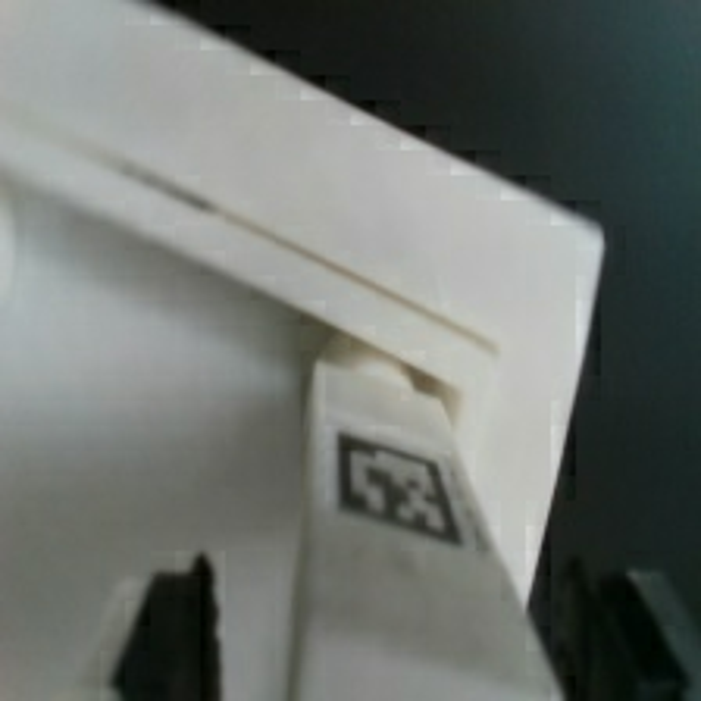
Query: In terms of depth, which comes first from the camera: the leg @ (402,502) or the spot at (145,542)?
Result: Going with the leg @ (402,502).
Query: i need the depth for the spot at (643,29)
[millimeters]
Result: 138 mm, roughly.
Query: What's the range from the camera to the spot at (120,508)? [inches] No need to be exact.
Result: Estimated at 6 in.
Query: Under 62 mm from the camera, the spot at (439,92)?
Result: No.
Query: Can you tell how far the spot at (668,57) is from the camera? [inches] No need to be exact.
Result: Around 5 in.
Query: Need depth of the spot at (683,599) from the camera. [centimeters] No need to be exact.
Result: 16 cm from the camera.
